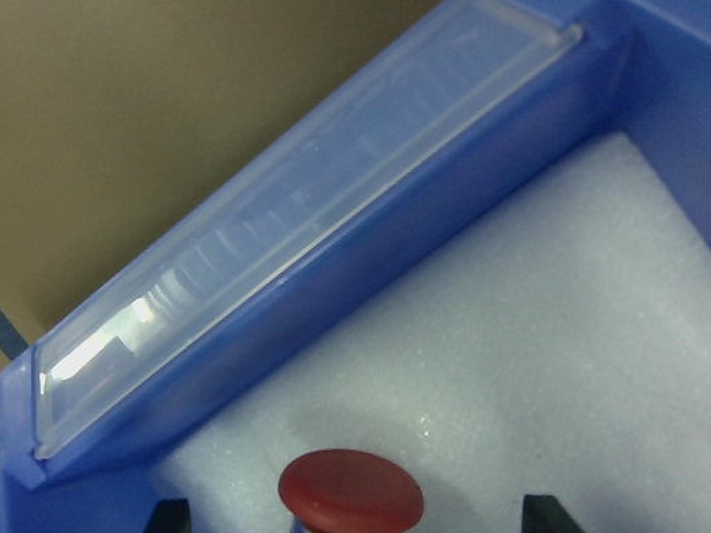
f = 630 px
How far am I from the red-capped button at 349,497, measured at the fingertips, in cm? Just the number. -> 0.6
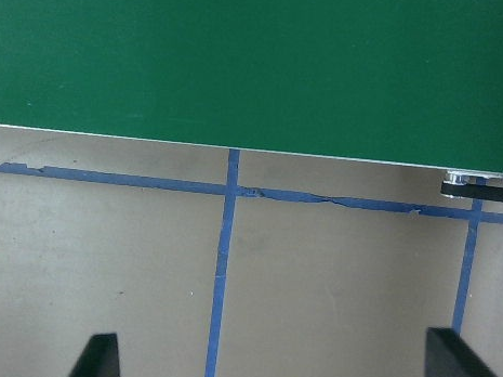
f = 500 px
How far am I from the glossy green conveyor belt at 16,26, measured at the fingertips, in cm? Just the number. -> 32.4
